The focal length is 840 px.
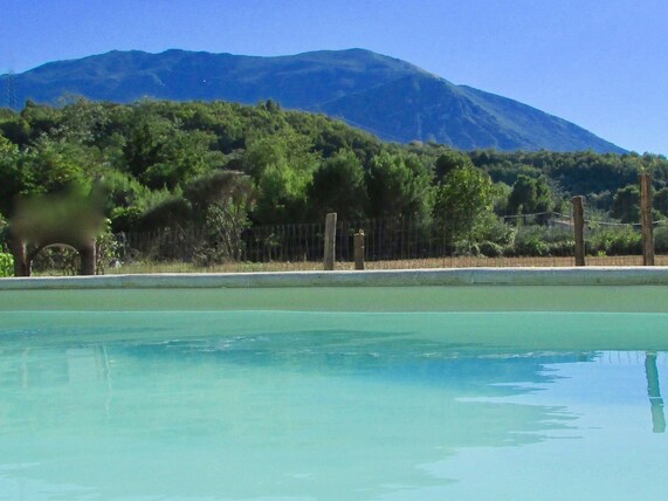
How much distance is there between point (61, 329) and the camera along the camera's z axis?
6866 millimetres

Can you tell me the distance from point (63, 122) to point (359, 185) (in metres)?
19.7

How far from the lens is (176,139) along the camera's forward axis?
32.2m

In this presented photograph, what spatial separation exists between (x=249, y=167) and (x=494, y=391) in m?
28.2

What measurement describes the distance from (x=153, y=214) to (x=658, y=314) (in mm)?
17055

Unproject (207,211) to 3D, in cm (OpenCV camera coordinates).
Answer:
(-267, -85, 1853)

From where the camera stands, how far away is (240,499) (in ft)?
6.79

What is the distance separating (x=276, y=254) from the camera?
1228 cm

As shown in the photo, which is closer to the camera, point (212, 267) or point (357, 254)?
point (357, 254)

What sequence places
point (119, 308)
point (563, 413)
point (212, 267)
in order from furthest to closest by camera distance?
1. point (212, 267)
2. point (119, 308)
3. point (563, 413)

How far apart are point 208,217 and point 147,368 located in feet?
37.1

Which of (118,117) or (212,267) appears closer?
(212,267)

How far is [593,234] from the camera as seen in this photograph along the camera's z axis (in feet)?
37.9

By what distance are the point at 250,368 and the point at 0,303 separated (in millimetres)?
5087

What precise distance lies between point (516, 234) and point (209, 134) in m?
25.9

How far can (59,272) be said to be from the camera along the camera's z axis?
1239 cm

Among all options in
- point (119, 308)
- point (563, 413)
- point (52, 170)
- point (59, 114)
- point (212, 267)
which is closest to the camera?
point (563, 413)

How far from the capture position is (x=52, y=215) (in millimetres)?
11049

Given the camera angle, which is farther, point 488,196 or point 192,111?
point 192,111

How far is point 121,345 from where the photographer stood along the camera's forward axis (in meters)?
5.58

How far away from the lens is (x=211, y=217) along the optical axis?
1534cm

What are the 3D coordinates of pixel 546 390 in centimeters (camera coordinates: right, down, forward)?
(86, 56, 333)

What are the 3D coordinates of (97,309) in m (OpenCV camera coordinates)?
(-2.20, 0.55, 8.24)
